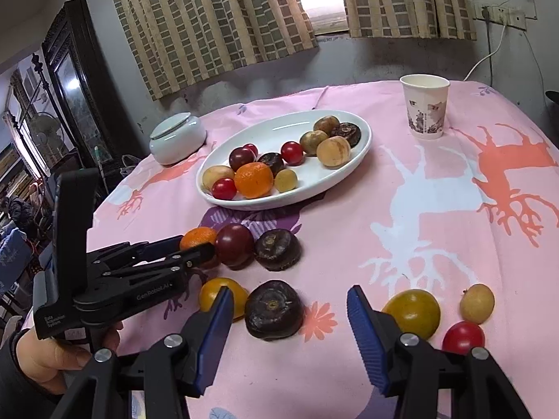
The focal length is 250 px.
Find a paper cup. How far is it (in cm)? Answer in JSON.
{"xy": [426, 92], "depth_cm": 25.3}
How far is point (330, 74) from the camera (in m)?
0.915
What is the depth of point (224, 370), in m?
0.171
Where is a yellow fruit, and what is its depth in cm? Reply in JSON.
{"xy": [414, 310], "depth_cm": 13.5}
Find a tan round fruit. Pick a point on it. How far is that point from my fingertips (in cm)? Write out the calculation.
Where the fingertips would meet: at (294, 297), depth ≈ 12.9 cm
Tan round fruit: at (332, 153), depth ≈ 28.9 cm
Ahead = object depth - fingertip depth = 28.9 - 12.9 = 16.0 cm
Right of the fingertips ≈ 4.7 cm
Down from the fingertips ≈ -12.5 cm
Distance = √(ahead² + right² + down²) = √(16.0² + 4.7² + (-12.5)²) = 20.8 cm
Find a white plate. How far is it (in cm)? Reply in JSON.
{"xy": [269, 134], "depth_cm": 42.4}
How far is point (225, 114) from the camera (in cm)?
59.3
